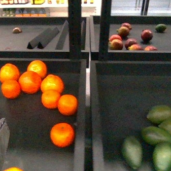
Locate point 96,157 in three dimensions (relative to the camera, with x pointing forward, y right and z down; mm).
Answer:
(501, 25, 175)

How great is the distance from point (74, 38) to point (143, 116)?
1.341 ft

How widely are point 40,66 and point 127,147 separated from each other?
1.589ft

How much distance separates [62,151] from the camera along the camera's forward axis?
23.81 inches

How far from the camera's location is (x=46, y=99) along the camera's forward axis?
0.716 metres

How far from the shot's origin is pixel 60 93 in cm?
79.3

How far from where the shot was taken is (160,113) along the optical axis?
27.85 inches

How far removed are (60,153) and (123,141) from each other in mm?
193

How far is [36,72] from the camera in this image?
0.833 metres

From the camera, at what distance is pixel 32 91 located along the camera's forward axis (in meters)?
0.798

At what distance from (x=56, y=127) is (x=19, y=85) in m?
0.274

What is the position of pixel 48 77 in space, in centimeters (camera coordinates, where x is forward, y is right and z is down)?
(79.3, -14.5, -3.0)

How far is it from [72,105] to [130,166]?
265 millimetres

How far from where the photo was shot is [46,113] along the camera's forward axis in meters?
0.737

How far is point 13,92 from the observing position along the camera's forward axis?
0.738 m

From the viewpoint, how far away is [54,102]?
728mm

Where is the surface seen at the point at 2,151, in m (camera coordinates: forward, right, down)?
(0.088, -0.037, 0.029)

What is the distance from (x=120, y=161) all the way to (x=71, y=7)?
58.1 cm
